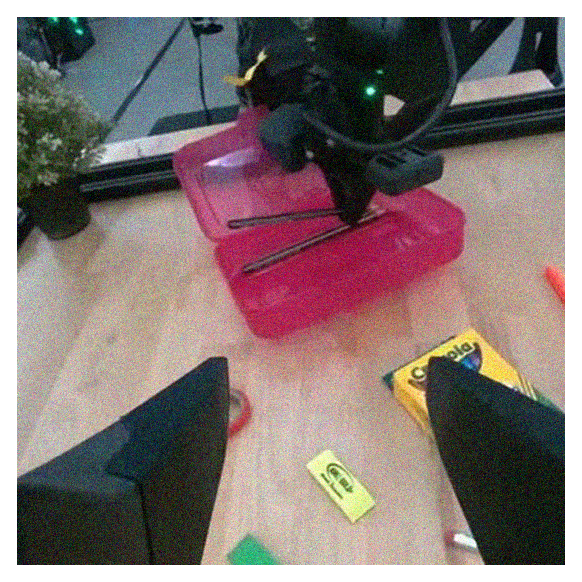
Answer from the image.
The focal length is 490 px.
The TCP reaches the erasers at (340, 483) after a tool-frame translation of 25 mm to the right, 173 mm down and 167 mm forward.
